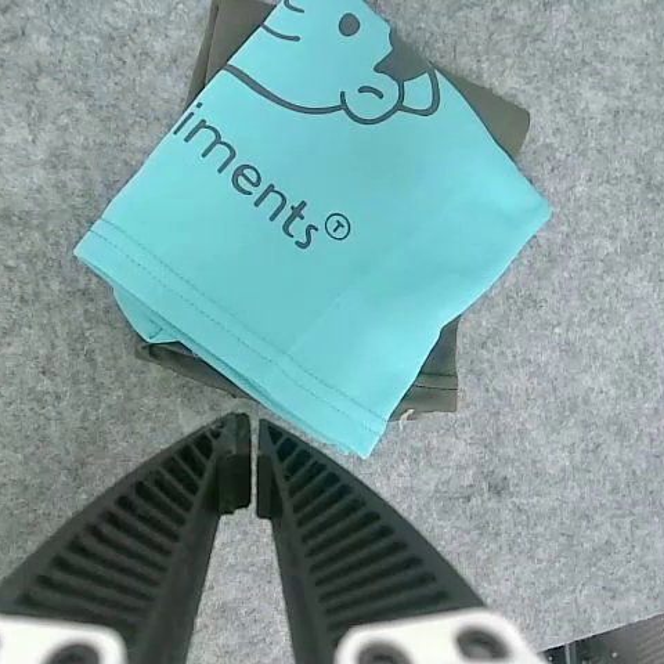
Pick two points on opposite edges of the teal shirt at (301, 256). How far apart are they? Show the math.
Physical span ≈ 16.6 cm
Edge pixels: (226, 381), (420, 61)
Span in pixels = √((420 − 226)² + (381 − 61)²) = 374 px
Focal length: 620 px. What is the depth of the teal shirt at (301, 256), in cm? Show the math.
Depth = focal length × physical span ÷ span in pixels = 620 × 16.6 ÷ 374 = 27.5 cm
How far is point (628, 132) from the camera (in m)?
0.35
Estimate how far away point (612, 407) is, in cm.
35.7
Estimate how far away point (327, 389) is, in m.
0.25
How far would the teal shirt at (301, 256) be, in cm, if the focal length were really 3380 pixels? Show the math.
Depth = focal length × physical span ÷ span in pixels = 3380 × 16.6 ÷ 374 = 150.0 cm
